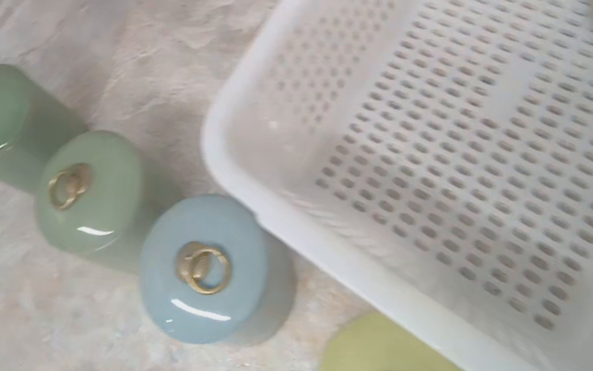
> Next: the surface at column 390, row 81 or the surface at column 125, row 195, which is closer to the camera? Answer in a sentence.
Depth-wise, of the surface at column 390, row 81 and the surface at column 125, row 195, the nearer is the surface at column 125, row 195.
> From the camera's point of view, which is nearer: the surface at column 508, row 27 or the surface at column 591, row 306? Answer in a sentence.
Between the surface at column 508, row 27 and the surface at column 591, row 306, the one closer to the camera is the surface at column 591, row 306.
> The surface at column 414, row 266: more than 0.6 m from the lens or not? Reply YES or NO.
NO.
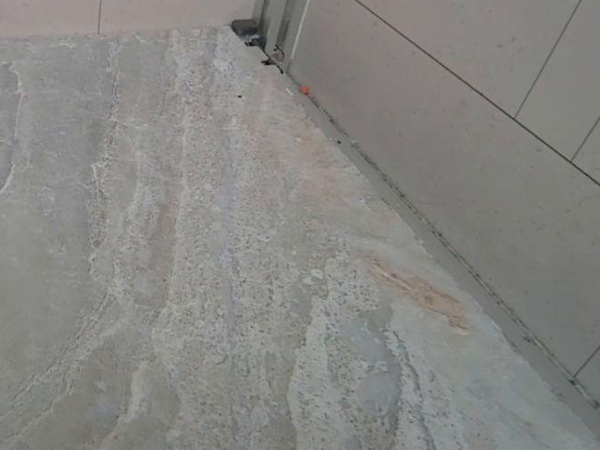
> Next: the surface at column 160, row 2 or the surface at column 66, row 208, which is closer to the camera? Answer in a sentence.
Depth-wise, of the surface at column 160, row 2 and the surface at column 66, row 208, the nearer is the surface at column 66, row 208.
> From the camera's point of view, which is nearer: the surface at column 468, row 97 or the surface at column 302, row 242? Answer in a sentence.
Between the surface at column 468, row 97 and the surface at column 302, row 242, the one closer to the camera is the surface at column 302, row 242.
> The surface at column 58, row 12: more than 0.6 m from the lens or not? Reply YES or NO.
NO.
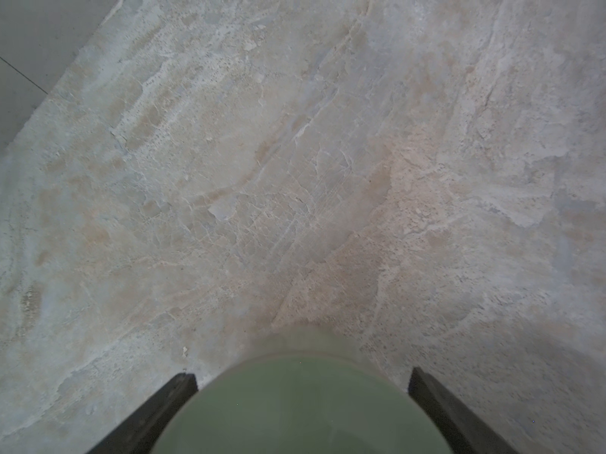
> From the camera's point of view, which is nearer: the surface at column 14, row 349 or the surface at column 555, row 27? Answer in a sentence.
Between the surface at column 14, row 349 and the surface at column 555, row 27, the one closer to the camera is the surface at column 14, row 349.
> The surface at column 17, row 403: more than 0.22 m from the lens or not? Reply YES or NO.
NO.
